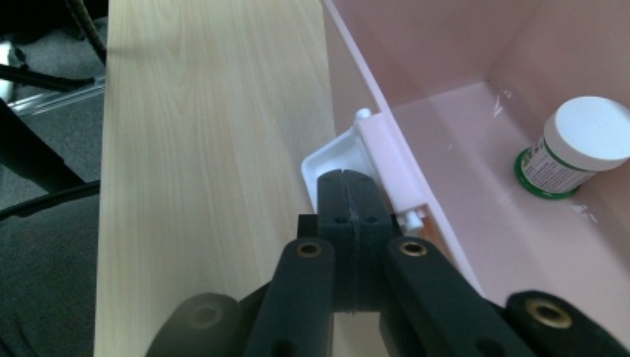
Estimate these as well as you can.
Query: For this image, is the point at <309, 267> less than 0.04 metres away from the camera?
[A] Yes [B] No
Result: [B]
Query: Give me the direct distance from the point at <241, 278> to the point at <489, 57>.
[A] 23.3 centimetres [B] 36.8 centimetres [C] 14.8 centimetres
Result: [A]
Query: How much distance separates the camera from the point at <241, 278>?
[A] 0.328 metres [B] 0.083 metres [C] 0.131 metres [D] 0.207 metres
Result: [D]
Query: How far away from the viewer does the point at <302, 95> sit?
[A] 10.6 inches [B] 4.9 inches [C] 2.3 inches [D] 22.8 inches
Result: [A]
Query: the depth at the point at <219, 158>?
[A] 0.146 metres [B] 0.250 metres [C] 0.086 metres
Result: [B]
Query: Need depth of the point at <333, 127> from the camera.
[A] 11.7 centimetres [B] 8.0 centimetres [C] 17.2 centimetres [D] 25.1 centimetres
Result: [D]
